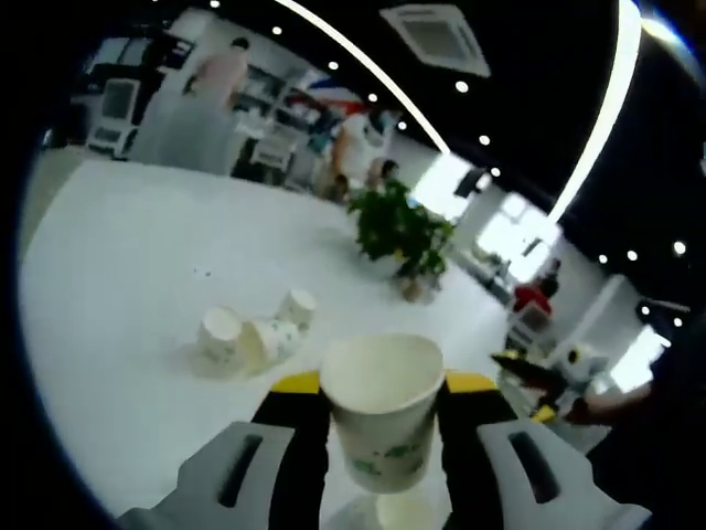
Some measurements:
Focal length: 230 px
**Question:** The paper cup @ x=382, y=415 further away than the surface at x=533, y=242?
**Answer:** No.

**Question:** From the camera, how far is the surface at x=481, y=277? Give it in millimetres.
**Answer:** ~3257 millimetres.

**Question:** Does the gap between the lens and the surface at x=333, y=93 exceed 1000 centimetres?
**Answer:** No.

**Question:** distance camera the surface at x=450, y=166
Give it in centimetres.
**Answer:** ~499.4 centimetres.

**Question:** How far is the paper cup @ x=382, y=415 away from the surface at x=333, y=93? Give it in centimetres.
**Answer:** ~591.8 centimetres.

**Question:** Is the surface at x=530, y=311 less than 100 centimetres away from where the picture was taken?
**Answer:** No.

